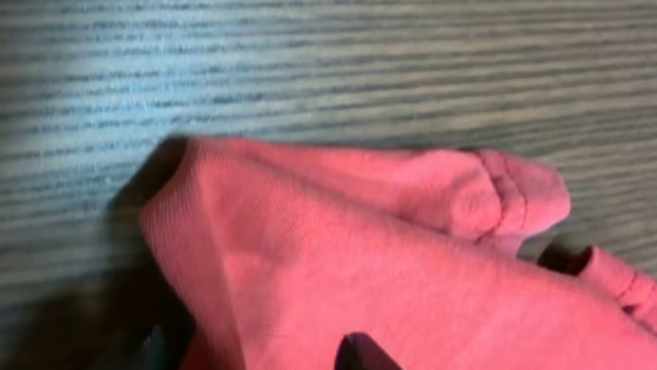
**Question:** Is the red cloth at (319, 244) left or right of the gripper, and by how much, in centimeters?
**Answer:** right by 1.4 centimeters

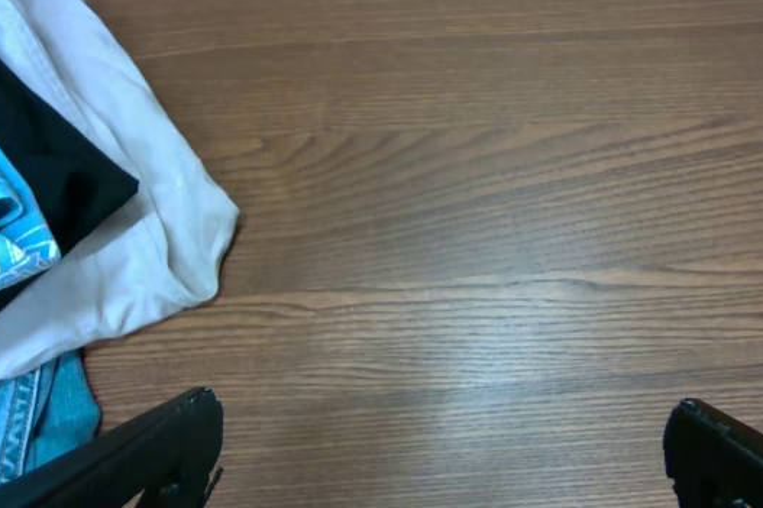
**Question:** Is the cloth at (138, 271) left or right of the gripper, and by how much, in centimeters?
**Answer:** left by 19.3 centimeters

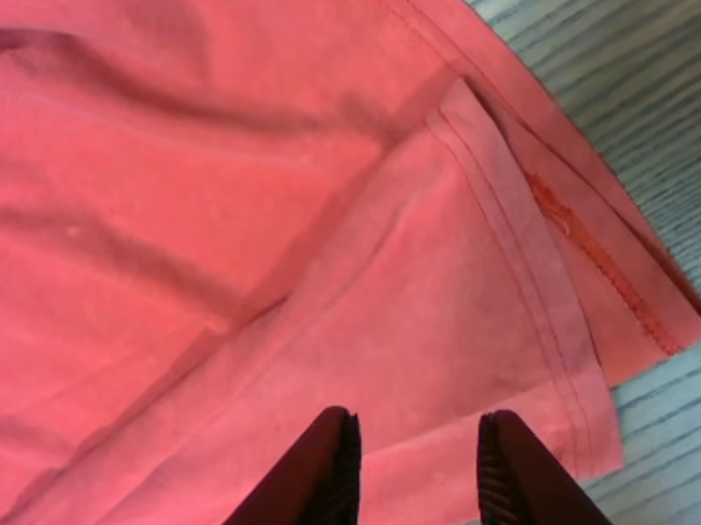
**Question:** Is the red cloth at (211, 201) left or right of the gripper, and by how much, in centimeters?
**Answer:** left by 8.0 centimeters

